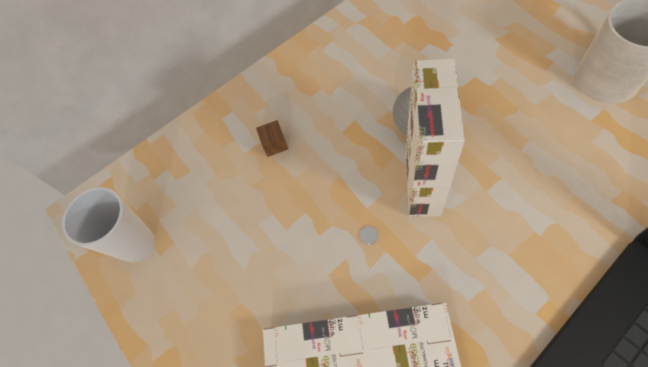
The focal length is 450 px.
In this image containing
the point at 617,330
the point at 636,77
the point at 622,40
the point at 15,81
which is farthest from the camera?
the point at 15,81

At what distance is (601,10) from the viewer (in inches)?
25.39

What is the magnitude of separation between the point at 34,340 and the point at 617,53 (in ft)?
4.74

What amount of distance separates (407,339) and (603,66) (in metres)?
0.40

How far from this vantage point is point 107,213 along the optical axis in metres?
0.53

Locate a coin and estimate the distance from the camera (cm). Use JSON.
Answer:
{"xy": [368, 235], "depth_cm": 53.7}

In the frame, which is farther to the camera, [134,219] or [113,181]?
[113,181]

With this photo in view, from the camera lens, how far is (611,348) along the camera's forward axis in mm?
446

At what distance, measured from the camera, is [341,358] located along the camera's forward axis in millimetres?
460

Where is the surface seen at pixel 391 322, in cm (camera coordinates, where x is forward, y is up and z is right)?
(46.9, -14.5, 7.1)

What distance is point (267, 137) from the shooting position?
22.87 inches

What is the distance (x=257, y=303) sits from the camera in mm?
519

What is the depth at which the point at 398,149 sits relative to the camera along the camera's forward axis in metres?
0.58

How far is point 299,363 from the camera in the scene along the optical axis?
1.516 feet

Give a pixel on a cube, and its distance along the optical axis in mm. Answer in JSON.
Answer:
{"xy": [272, 138], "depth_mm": 579}

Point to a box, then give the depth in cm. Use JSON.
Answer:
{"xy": [432, 135], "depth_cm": 38.9}

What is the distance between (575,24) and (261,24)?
0.50 meters

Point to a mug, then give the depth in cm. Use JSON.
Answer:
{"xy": [616, 56], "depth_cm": 51.7}

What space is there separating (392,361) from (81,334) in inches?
42.23

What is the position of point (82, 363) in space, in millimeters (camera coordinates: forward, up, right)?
(1178, -471, -631)

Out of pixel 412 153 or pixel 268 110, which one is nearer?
pixel 412 153
